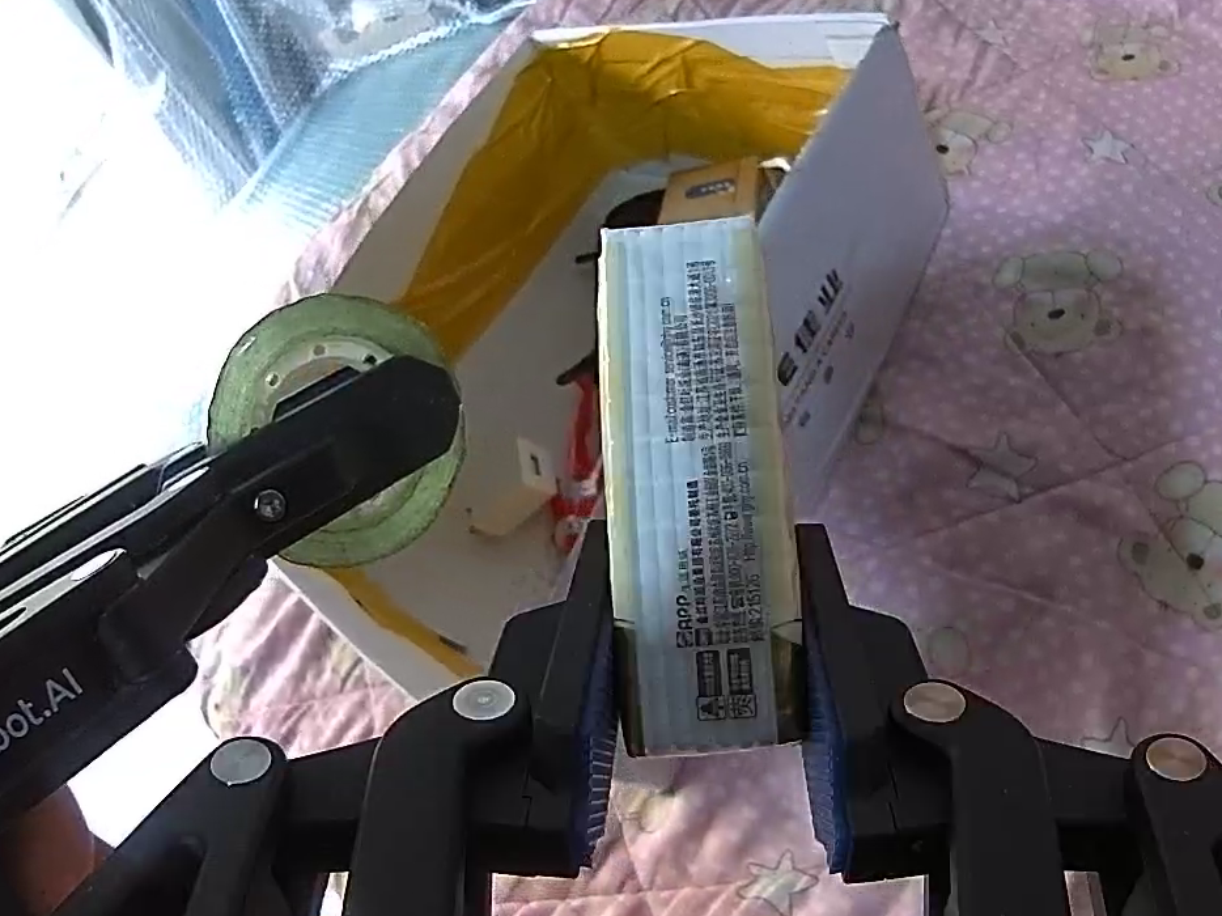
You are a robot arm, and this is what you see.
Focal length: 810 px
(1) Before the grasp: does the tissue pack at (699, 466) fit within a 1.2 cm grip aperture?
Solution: No.
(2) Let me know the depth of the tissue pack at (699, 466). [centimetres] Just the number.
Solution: 10.3
